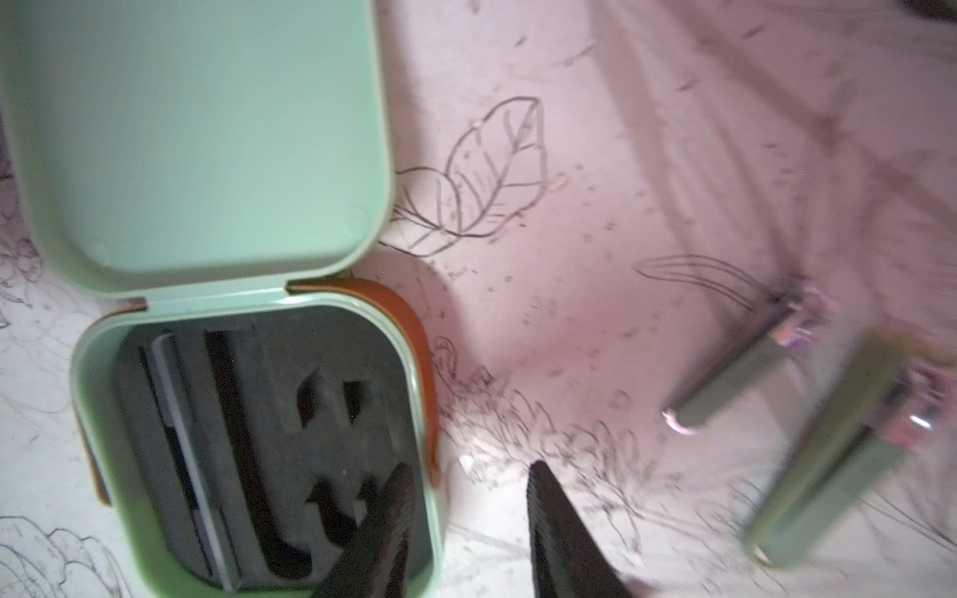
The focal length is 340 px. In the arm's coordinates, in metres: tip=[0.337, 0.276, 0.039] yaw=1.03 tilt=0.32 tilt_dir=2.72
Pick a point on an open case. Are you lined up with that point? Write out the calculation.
Open case: pixel (197, 145)
Where the gripper would land: (476, 433)
Offset right in the picture ≈ -0.086 m
Offset up in the picture ≈ 0.088 m
Picture right, in the arm's axes = (cos(yaw), sin(yaw)) = (cos(1.03), sin(1.03)) = (0.515, 0.857)
Picture up, in the arm's axes = (-sin(yaw), cos(yaw)) = (-0.857, 0.515)
Move = offset right · picture right + offset up · picture up = -0.086 · (0.515, 0.857) + 0.088 · (-0.857, 0.515) = (-0.120, -0.028) m
Goal = tip + move = (0.337, 0.276) + (-0.120, -0.028) = (0.217, 0.248) m
Length of the move = √((-0.120)² + (-0.028)²) = 0.123 m
Lined up (within 0.02 m)? 0.123 ≥ 0.02, so no
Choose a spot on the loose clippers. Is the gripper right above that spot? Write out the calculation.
Loose clippers: pixel (735, 382)
Where the gripper would land: (476, 433)
Offset right in the picture ≈ 0.081 m
Offset up in the picture ≈ 0.023 m
Picture right, in the arm's axes = (cos(yaw), sin(yaw)) = (cos(1.03), sin(1.03)) = (0.515, 0.857)
Picture up, in the arm's axes = (-sin(yaw), cos(yaw)) = (-0.857, 0.515)
Move = offset right · picture right + offset up · picture up = 0.081 · (0.515, 0.857) + 0.023 · (-0.857, 0.515) = (0.022, 0.081) m
Goal = tip + move = (0.337, 0.276) + (0.022, 0.081) = (0.359, 0.357) m
Length of the move = √(0.022² + 0.081²) = 0.084 m
Lined up (within 0.02 m)? 0.084 ≥ 0.02, so no
